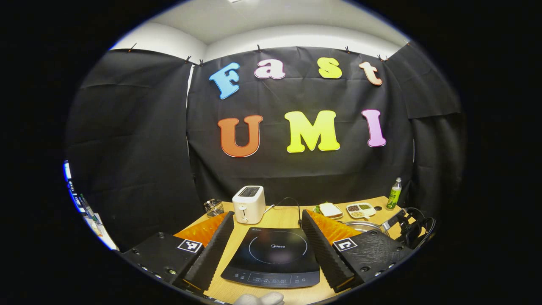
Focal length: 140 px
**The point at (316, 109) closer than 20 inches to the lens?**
Nope.

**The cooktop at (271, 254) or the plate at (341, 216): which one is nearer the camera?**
The cooktop.

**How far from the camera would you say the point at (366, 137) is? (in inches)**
Around 27.7 inches.

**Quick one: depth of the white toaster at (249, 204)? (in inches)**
Around 20.4 inches.

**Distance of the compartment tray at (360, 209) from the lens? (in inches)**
Around 20.6 inches.

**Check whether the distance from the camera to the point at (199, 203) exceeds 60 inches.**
Nope.

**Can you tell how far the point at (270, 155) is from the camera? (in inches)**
Around 31.5 inches.

